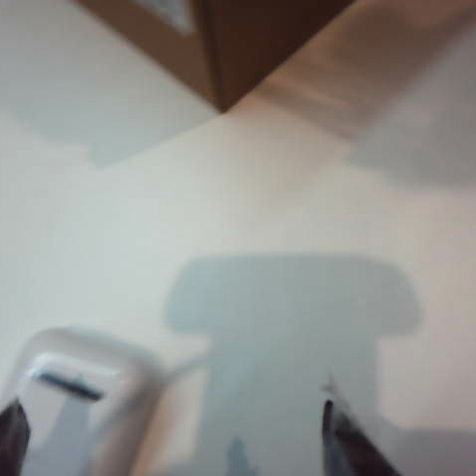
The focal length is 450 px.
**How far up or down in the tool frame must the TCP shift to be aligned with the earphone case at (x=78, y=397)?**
You'd move 0.028 meters down.

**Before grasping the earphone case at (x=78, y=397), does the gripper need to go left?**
yep

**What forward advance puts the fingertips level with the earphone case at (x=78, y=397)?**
Looks like 0.030 meters.

